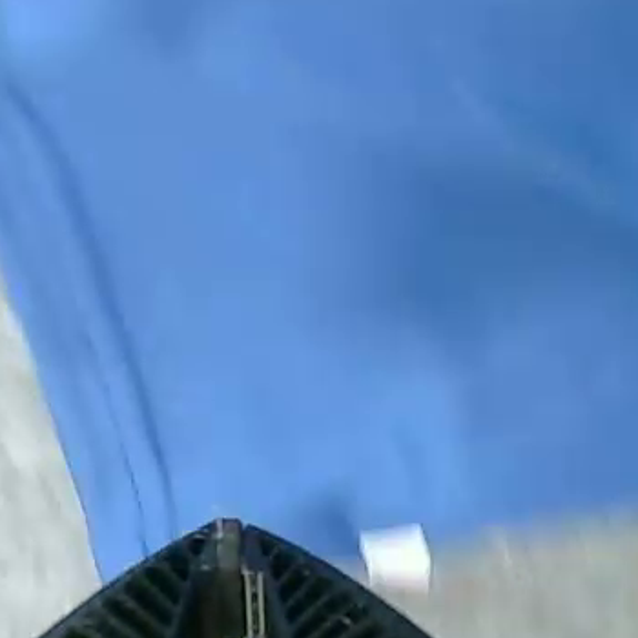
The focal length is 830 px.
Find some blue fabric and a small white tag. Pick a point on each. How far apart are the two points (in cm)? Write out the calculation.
Blue fabric: pixel (447, 254), depth ≈ 16.7 cm
Small white tag: pixel (398, 558), depth ≈ 19.2 cm
Gap in the image plane ≈ 6.6 cm
Depth gap = 19.2 - 16.7 = 2.5 cm
Distance = √(gap in the image plane² + depth gap²) = √(6.6² + 2.5²) = 7.1 cm
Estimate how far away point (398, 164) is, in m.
0.16
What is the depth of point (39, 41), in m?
0.16
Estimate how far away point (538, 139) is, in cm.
16.0
